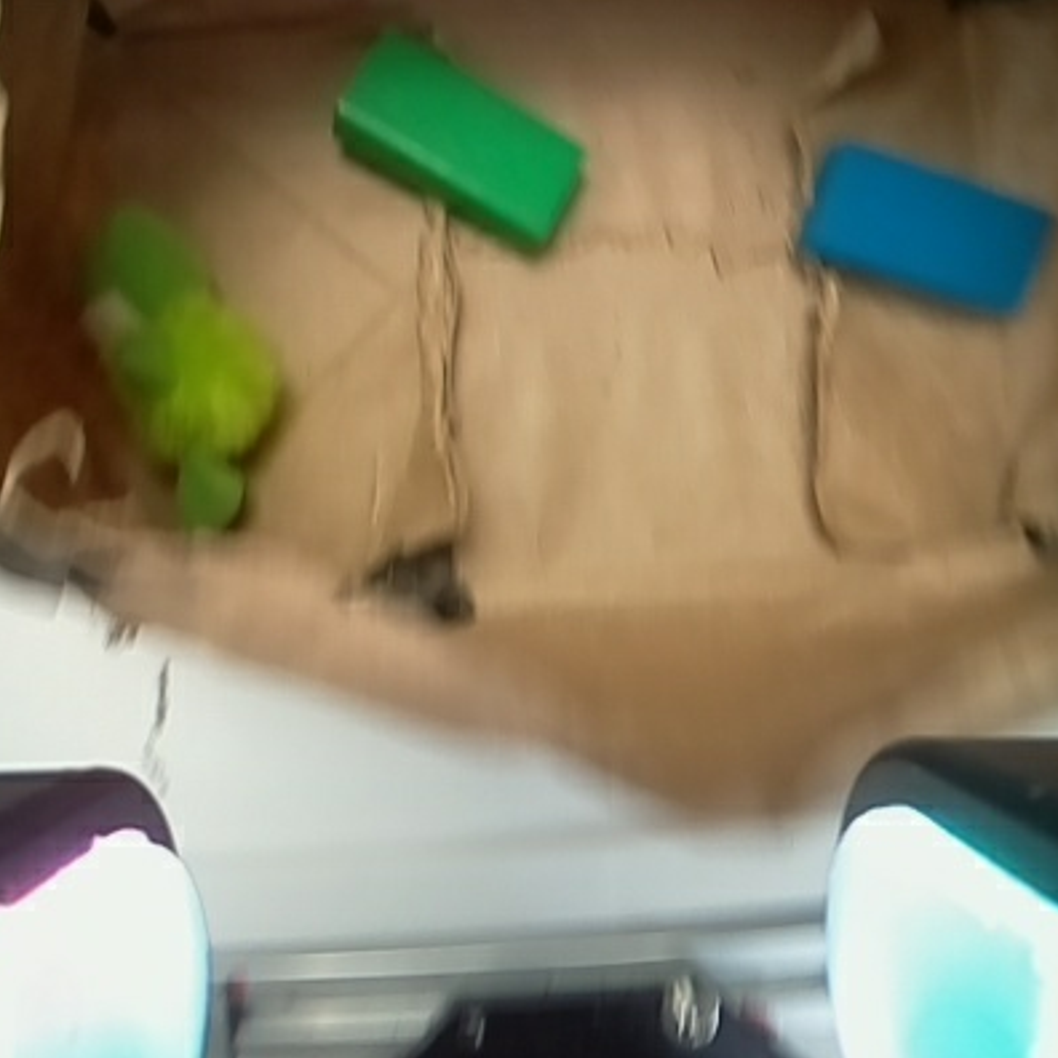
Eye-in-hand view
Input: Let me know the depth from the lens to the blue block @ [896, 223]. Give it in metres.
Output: It's roughly 0.235 metres from the lens.
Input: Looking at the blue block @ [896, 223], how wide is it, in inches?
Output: Roughly 1.3 inches.
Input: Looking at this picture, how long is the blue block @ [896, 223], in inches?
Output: It's about 2.5 inches long.
